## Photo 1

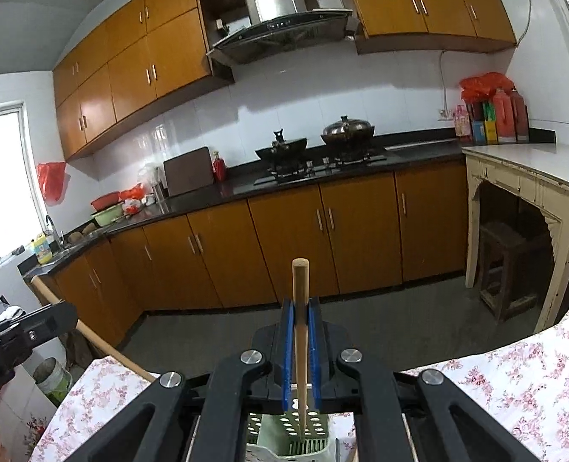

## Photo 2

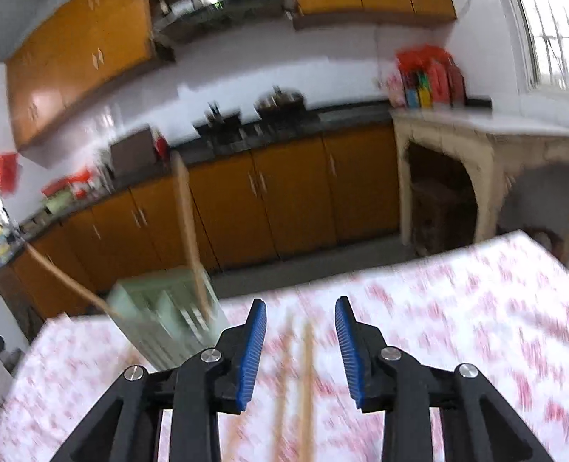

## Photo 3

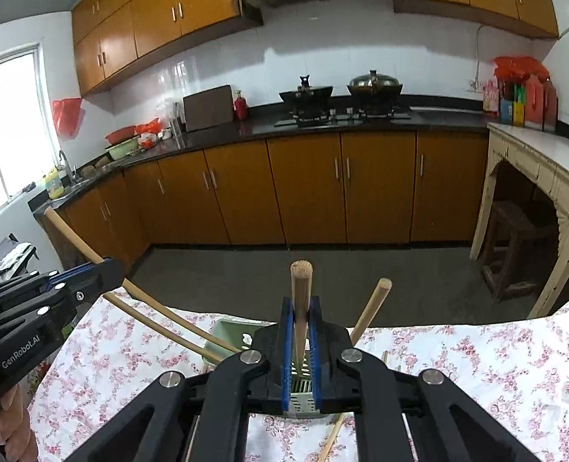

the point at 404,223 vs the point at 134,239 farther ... the point at 134,239
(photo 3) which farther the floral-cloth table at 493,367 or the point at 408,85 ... the point at 408,85
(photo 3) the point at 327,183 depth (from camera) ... 136 centimeters
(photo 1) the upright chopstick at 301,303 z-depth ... 12 centimeters
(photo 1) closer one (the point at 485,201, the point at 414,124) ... the point at 485,201
